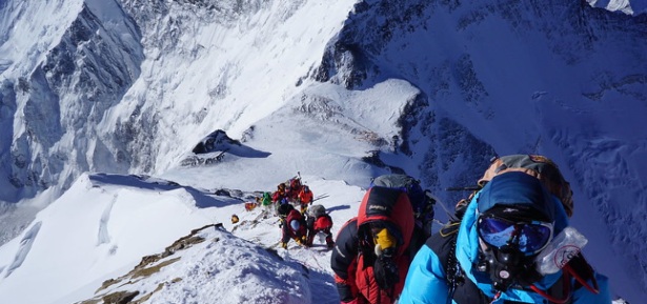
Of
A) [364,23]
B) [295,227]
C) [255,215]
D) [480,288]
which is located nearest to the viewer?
[480,288]

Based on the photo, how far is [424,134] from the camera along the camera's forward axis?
6062 centimetres

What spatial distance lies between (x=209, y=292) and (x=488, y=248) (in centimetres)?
433

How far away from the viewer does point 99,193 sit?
87.5ft

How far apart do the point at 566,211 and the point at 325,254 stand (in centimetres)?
739

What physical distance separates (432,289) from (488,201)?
916mm

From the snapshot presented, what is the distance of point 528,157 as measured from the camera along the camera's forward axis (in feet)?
11.7

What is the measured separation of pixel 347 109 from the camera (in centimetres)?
5956

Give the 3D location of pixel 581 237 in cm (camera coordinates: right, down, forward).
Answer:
(139, 46, 268)

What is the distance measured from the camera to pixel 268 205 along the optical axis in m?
17.9

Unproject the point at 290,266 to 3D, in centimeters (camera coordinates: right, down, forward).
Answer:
(-50, 174, 756)

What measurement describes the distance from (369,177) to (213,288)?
1424 inches

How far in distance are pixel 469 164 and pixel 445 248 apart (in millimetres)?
63152

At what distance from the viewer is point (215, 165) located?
46.2m

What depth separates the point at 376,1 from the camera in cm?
7038

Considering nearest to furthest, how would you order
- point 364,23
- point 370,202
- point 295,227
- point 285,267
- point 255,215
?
point 370,202 < point 285,267 < point 295,227 < point 255,215 < point 364,23

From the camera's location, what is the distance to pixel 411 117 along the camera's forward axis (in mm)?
59938

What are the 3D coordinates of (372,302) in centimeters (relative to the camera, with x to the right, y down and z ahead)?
(57, 173, 572)

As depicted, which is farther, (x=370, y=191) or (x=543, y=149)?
(x=543, y=149)

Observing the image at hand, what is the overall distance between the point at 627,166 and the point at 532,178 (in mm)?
90477

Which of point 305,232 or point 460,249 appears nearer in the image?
point 460,249

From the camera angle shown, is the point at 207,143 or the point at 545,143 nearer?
the point at 207,143

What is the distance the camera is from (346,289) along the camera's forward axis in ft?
19.1
